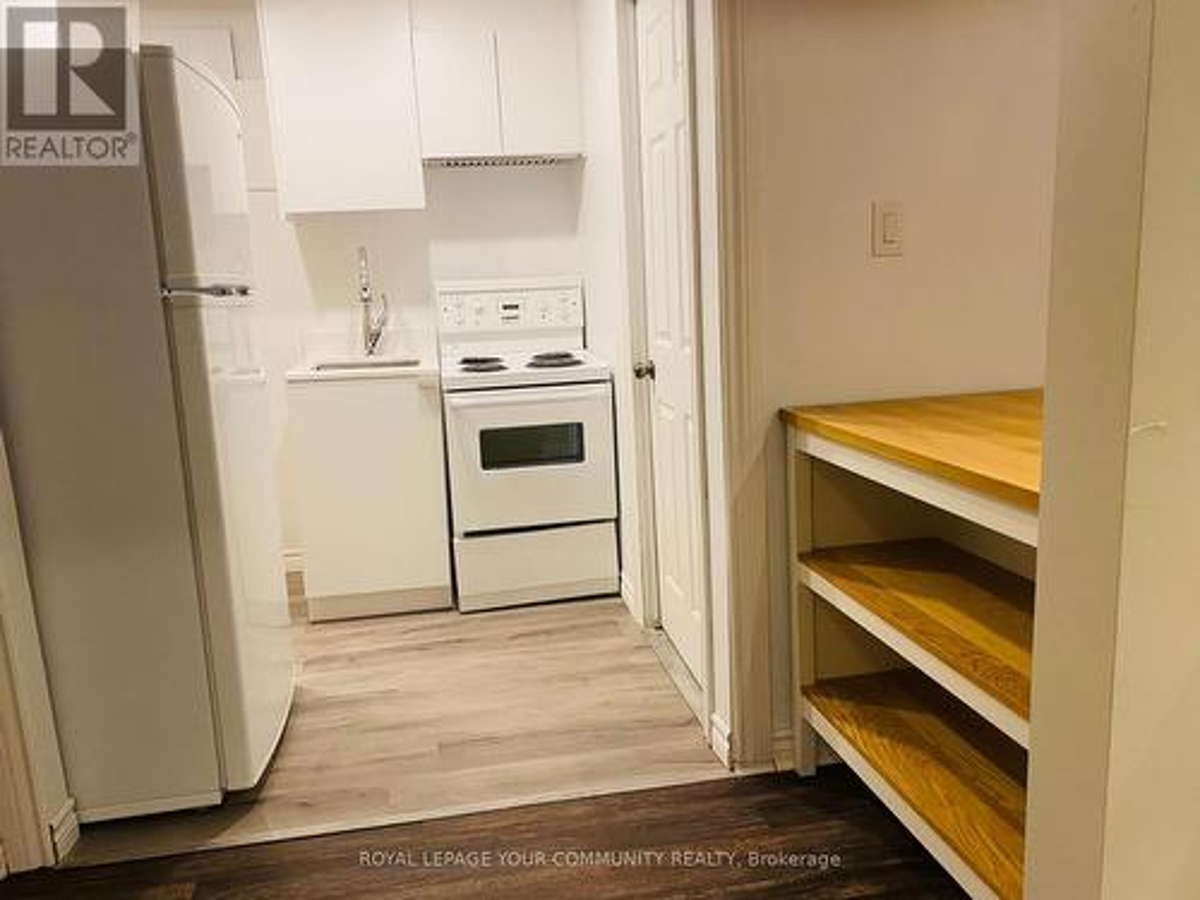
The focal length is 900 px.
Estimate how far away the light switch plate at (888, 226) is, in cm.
200.8
